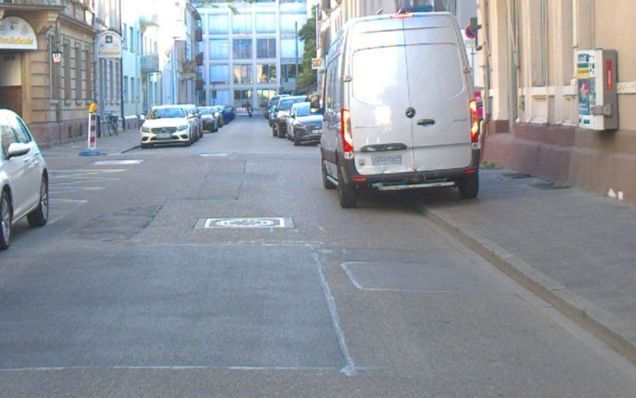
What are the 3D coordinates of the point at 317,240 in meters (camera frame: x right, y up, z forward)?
(-0.01, -0.43, 13.31)

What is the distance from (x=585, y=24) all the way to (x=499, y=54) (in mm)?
6085

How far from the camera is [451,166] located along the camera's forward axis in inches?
673

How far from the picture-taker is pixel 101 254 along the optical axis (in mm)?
12171

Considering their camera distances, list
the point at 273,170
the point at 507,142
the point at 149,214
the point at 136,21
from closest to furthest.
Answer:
1. the point at 149,214
2. the point at 507,142
3. the point at 273,170
4. the point at 136,21

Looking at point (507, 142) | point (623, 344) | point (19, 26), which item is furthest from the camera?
point (19, 26)

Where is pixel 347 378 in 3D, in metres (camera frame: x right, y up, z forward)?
(0.15, -0.92, 6.73)

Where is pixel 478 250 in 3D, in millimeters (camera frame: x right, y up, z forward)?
(1663, -501, 12804)

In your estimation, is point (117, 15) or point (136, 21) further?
point (136, 21)

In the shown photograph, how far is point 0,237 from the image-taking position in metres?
12.7

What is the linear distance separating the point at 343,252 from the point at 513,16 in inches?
519

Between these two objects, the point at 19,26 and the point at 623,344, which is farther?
the point at 19,26

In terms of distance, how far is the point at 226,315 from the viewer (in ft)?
28.3

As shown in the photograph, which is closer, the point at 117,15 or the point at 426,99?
the point at 426,99

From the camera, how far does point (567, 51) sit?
19.4 metres

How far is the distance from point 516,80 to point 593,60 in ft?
25.5

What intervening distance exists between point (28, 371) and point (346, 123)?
10693mm

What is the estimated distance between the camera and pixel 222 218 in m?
16.0

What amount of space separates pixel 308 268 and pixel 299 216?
496 cm

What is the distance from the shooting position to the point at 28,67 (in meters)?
39.6

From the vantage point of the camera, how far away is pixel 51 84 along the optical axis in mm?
40881

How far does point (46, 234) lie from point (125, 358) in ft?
24.6

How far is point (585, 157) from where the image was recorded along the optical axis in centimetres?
1773
